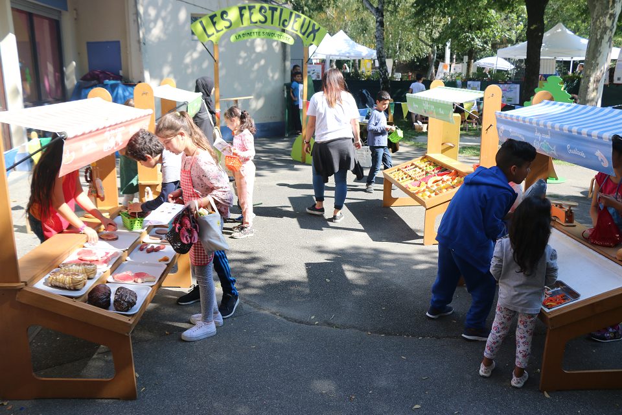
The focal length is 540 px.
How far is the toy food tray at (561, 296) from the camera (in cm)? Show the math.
Edges: (543, 307), (579, 294)
True span ≈ 29.3 cm
Span in pixels = √((579 - 543)² + (307 - 294)²) = 38 px
Depth = focal length · true span / span in pixels = 540 · 29.3 / 38 = 416.4 cm
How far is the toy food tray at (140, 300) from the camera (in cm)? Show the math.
Edges: (110, 289), (152, 289)
True span ≈ 31.5 cm
Span in pixels = 152 - 110 = 42 px
Depth = focal length · true span / span in pixels = 540 · 31.5 / 42 = 405.0 cm
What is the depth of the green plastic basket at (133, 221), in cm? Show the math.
Edges: (120, 215), (143, 223)
True span ≈ 24.0 cm
Span in pixels = √((143 - 120)² + (223 - 215)²) = 24 px
Depth = focal length · true span / span in pixels = 540 · 24.0 / 24 = 540.0 cm
